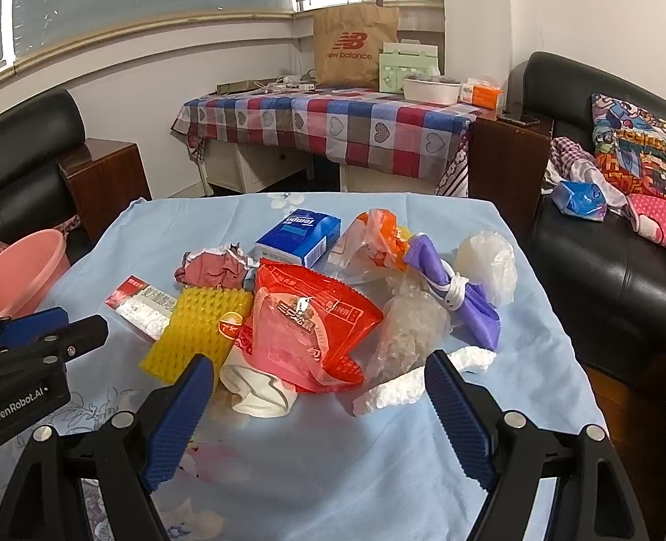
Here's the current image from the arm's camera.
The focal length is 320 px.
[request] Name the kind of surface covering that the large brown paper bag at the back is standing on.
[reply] a checked tablecloth
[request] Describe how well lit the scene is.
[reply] The room is brightly and fairly evenly lit, so the objects on the table are easy to see.
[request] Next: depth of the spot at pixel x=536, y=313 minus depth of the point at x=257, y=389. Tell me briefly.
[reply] Looks like 5.8 cm.
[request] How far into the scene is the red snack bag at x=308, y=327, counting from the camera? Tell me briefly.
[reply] Its depth is about 19.0 cm.
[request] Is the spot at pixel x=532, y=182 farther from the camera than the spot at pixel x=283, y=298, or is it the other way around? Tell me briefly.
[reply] The spot at pixel x=532, y=182 is further away.
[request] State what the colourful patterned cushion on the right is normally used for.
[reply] resting or leaning against
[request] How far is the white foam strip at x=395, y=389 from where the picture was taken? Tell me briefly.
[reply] Maybe 16.3 cm.
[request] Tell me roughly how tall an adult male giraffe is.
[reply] about 5 to 5.5 metres
